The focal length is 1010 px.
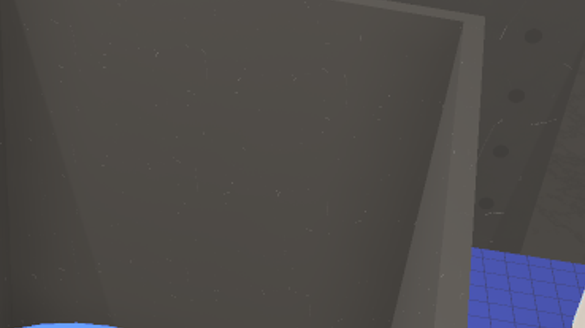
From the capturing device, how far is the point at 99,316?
0.501m

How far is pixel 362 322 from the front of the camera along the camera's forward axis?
470 millimetres

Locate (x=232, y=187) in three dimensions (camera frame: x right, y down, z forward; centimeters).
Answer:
(-2.6, 1.0, 44.2)

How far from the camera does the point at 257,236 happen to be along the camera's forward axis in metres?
0.455

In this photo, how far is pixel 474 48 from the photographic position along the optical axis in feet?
1.198

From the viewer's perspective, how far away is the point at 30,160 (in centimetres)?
45.5

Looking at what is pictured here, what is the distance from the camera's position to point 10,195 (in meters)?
0.469

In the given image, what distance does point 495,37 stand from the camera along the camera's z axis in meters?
0.849

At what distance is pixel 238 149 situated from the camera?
1.413 feet

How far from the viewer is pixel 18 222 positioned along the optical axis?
1.566 feet
